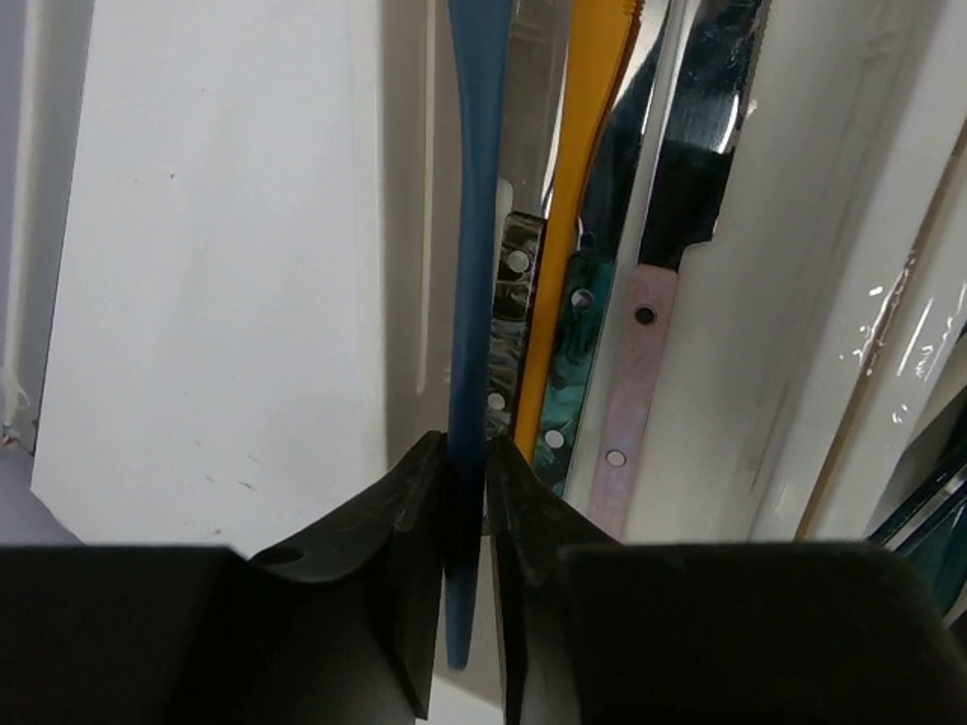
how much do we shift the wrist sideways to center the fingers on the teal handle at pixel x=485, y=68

0.2 inches to the right.

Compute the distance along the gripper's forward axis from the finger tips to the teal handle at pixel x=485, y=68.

1.3 inches.

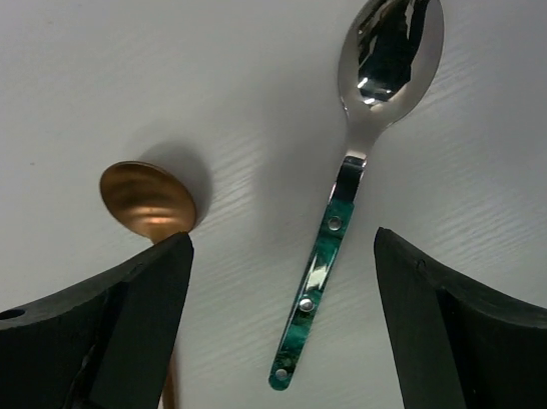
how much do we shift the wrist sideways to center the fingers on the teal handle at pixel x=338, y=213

1.0 inches to the right.

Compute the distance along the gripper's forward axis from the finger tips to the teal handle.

1.3 inches.

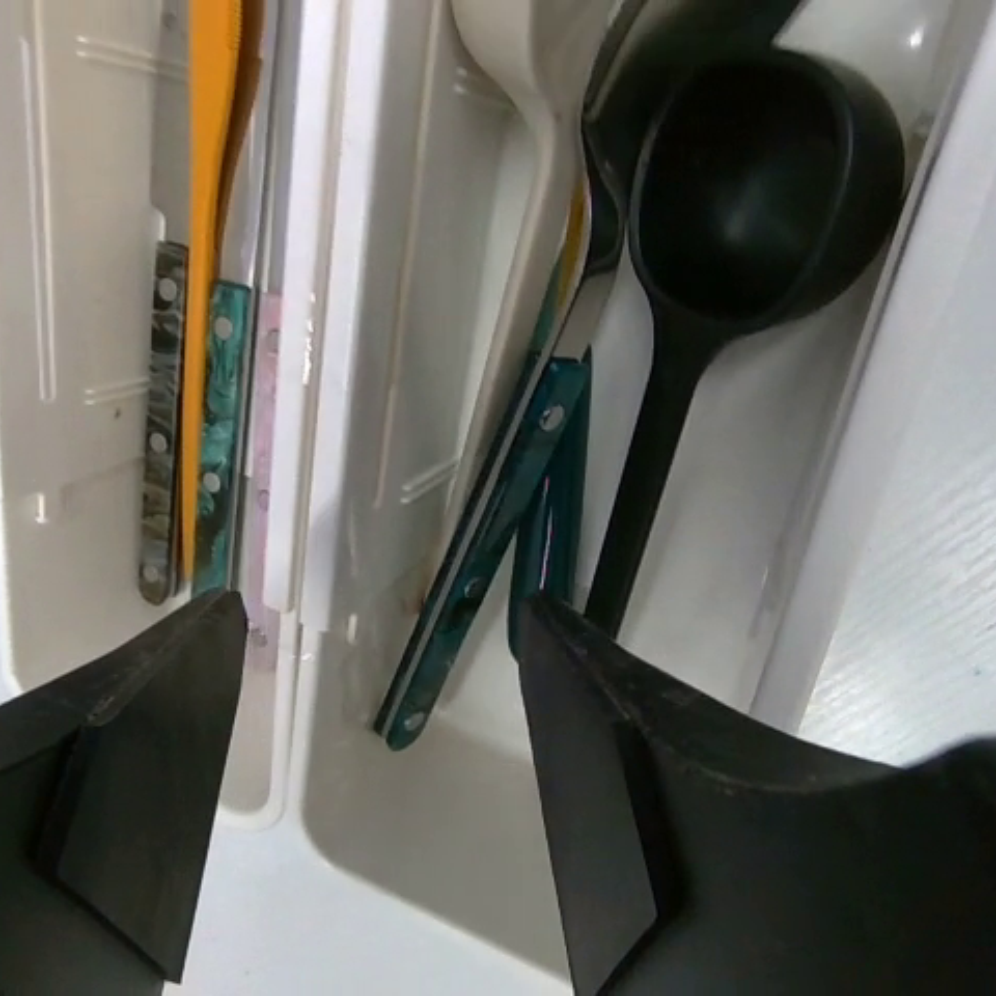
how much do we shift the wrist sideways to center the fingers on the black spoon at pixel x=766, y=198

2.7 inches to the right.

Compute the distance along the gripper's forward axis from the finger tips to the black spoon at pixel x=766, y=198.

2.0 inches.

